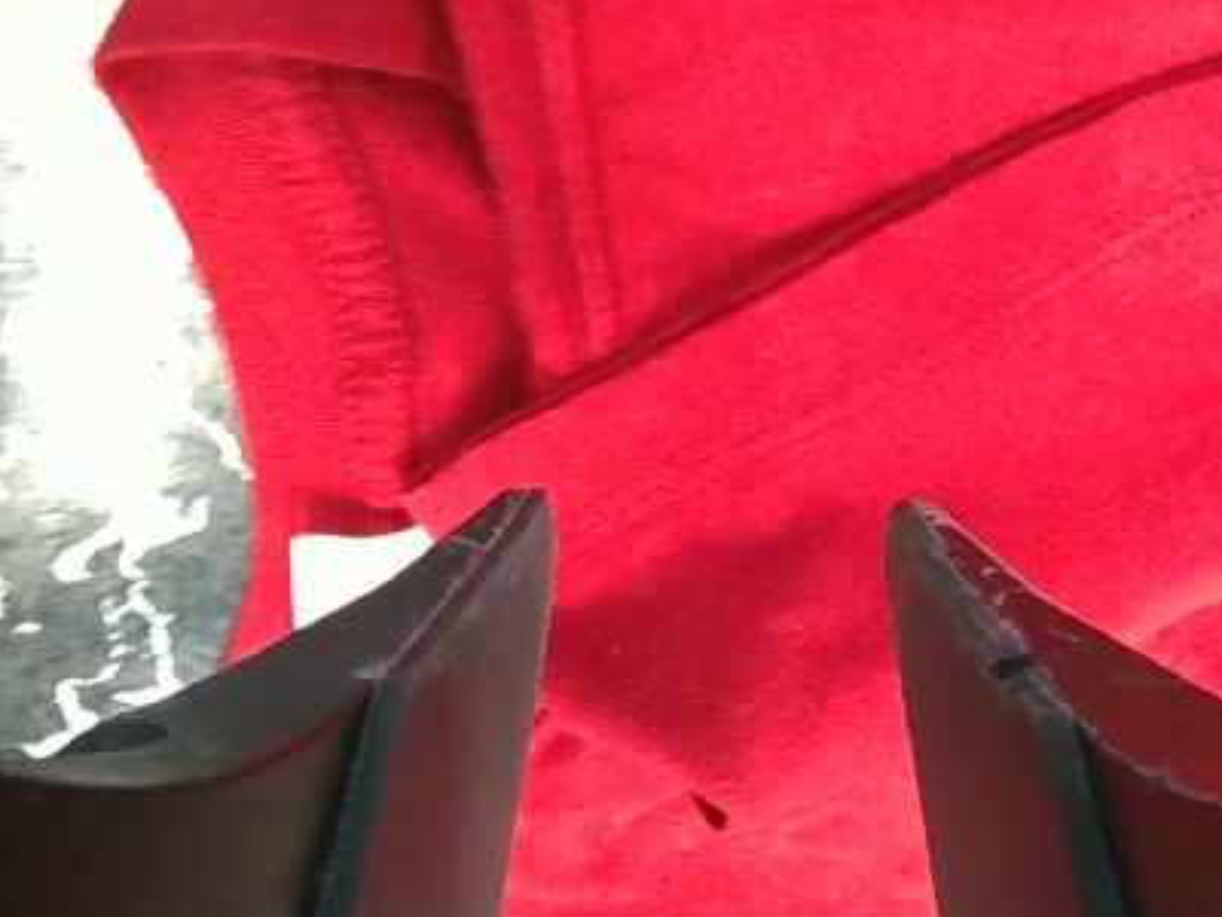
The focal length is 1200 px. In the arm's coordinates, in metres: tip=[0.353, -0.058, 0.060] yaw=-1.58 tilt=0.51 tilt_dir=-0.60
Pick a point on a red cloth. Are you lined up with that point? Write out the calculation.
Red cloth: pixel (691, 108)
Where the gripper would land: (653, 404)
Gap right in the image ≈ 0.009 m
Gap up in the image ≈ 0.042 m
Image right, in the arm's axes = (cos(yaw), sin(yaw)) = (cos(-1.58), sin(-1.58)) = (-0.009, -1.000)
Image up, in the arm's axes = (-sin(yaw), cos(yaw)) = (1.000, -0.009)
Move = gap right × image right + gap up × image up = 0.009 × (-0.009, -1.000) + 0.042 × (1.000, -0.009) = (0.042, -0.009) m
Goal = tip + move = (0.353, -0.058) + (0.042, -0.009) = (0.395, -0.067) m
Length of the move = √(0.042² + (-0.009)²) = 0.043 m
Lined up (within 0.02 m)? 0.043 ≥ 0.02, so no
